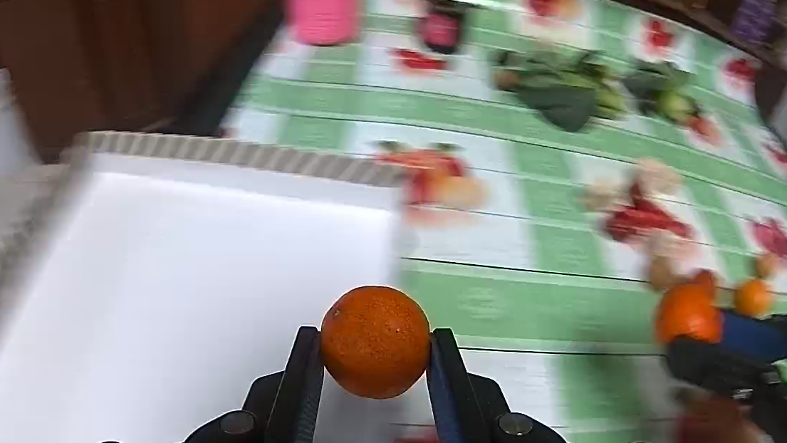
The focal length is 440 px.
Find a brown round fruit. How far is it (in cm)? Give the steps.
Location: (376, 333)
Opposite edges: (374, 285), (374, 398)
Size in pixels = 398 − 285 = 113 px
Real size ≈ 3.0 cm
Depth = focal length × real size ÷ size in pixels = 440 × 3.0 ÷ 113 = 11.7 cm
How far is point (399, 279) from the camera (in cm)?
26.0
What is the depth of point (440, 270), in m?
0.27
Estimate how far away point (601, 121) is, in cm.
41.0
